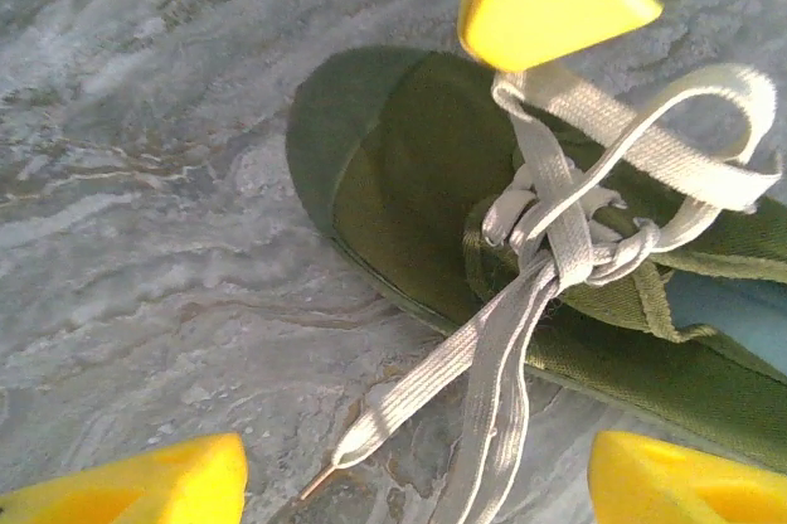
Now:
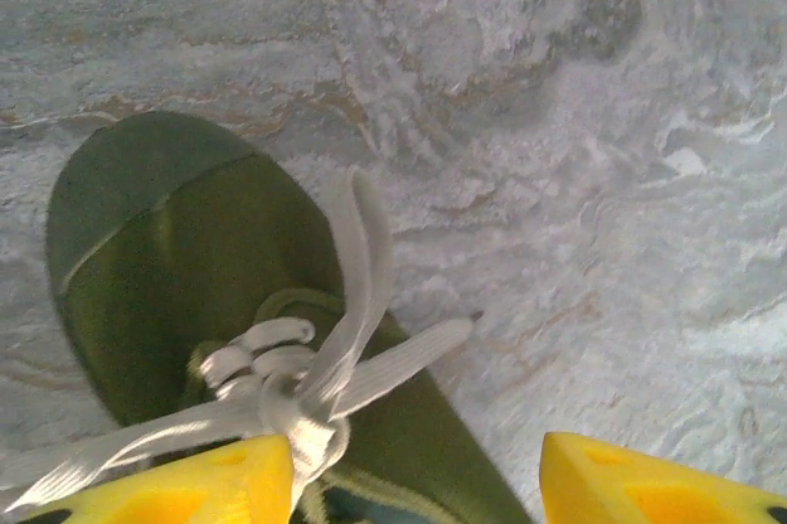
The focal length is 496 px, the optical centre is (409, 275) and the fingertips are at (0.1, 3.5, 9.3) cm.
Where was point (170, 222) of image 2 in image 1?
[395, 126]
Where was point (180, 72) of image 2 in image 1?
[350, 40]
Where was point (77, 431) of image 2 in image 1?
[385, 357]
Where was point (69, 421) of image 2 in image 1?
[375, 350]
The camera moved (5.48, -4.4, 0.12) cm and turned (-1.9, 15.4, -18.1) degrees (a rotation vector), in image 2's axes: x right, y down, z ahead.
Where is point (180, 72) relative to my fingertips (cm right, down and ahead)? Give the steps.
Same point in image 1: (350, 40)
Lens distortion: small
Without the rotation = (350, 40) rotated by (1.9, -15.4, 18.1) degrees = (294, -22)
Shift in x = 294 - 180 = 114 px
Pixels from centre = 294 - 409 = -115 px
Depth = (focal length * move right - pixels from centre * move ahead) / shift = (496 * 5.48 - (-115) * 0.12) / 114 = (2718.08 - (-13.8)) / 114 = 2731.88 / 114 = 24.0 cm
Right of the camera = (x - centre x) * depth / focal length = (180 - 409) * 24.0 / 496 = -11.1 cm
Down from the camera = (y - centre y) * depth / focal length = (72 - 275) * 24.0 / 496 = -9.8 cm
From the fingertips = (right, down, depth) - fingertips = (-11.1, -9.8, 24.0) - (0.1, 3.5, 9.3) = (-11.2, -13.3, 14.7) cm
Between the fingers? no
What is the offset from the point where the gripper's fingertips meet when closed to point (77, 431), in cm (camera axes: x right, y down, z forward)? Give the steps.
Same point in image 1: (385, 357)
Lens distortion: small
Without the rotation = (385, 357) rotated by (1.9, -15.4, 18.1) degrees = (225, 311)
Shift in x = 225 - 77 = 148 px
Pixels from centre = 225 - 409 = -184 px
Depth = (focal length * move right - pixels from centre * move ahead) / shift = (496 * 5.48 - (-184) * 0.12) / 148 = (2718.08 - (-22.08)) / 148 = 2740.16 / 148 = 18.5 cm
Right of the camera ~ -12.6 cm
Down from the camera ~ 5.9 cm
From the fingertips = (right, down, depth) - fingertips = (-12.6, 5.9, 18.5) - (0.1, 3.5, 9.3) = (-12.7, 2.4, 9.2) cm
Between the fingers? no
